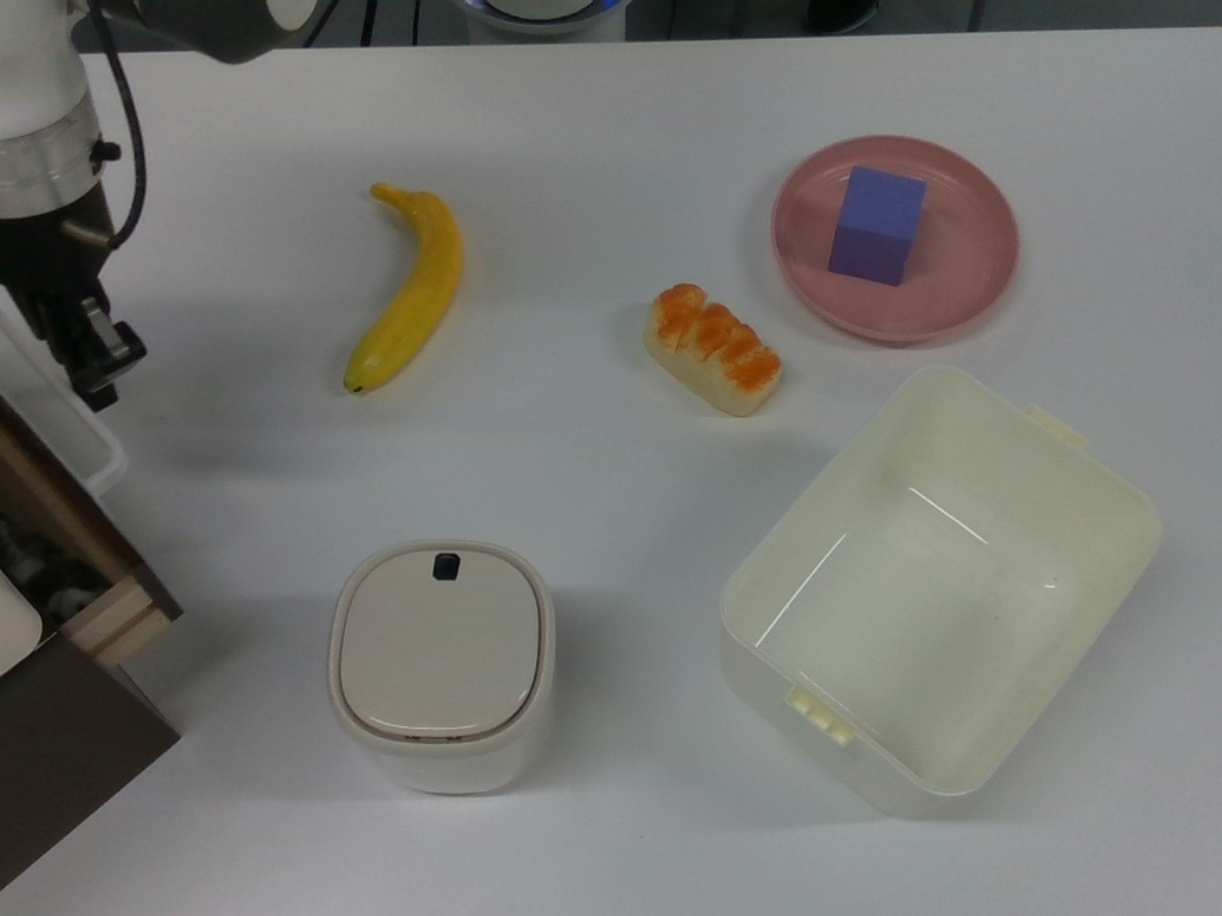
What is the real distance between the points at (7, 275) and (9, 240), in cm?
2.6
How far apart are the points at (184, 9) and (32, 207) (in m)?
0.126
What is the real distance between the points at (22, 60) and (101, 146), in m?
0.072
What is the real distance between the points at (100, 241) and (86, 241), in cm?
1.1
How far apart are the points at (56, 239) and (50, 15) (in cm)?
12.1
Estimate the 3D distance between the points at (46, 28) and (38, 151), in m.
0.060
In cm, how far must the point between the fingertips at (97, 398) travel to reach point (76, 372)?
4.7
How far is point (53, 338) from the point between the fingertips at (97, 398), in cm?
7.5
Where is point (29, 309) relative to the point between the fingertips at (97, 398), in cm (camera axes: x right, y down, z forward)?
-0.9, -4.6, -6.8
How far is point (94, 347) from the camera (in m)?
0.695
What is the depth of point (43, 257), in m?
0.642
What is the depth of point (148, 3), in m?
0.581
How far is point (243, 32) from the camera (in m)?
0.589
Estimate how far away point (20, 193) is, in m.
0.601
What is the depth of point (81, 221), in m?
0.643
